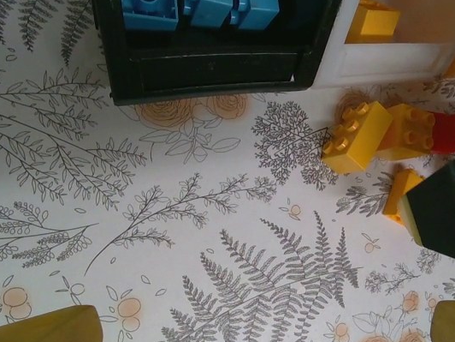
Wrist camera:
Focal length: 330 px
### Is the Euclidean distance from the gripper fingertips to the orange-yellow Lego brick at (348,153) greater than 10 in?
no

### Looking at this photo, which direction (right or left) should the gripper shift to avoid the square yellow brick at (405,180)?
left

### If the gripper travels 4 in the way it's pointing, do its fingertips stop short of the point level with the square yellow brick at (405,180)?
yes

